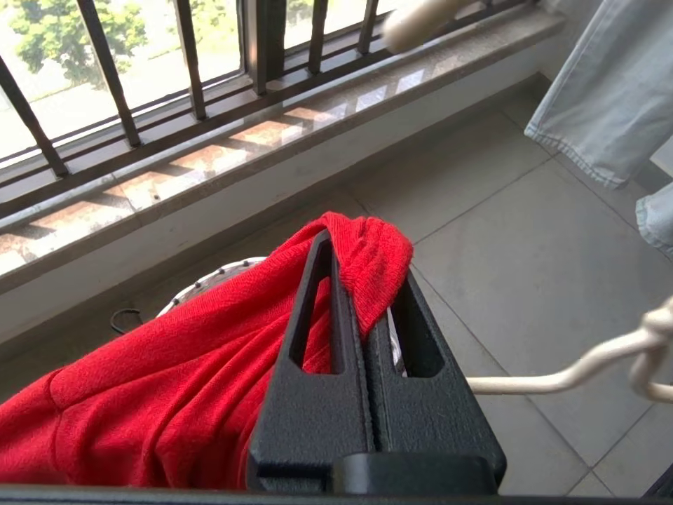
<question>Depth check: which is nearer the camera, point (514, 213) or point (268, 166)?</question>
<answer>Point (268, 166).</answer>
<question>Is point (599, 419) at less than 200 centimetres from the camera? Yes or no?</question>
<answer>Yes.</answer>
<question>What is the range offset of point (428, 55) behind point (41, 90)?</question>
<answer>44.1 centimetres.</answer>
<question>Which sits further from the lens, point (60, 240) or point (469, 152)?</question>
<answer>Point (469, 152).</answer>
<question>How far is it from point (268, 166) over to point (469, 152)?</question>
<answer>68.4 centimetres.</answer>
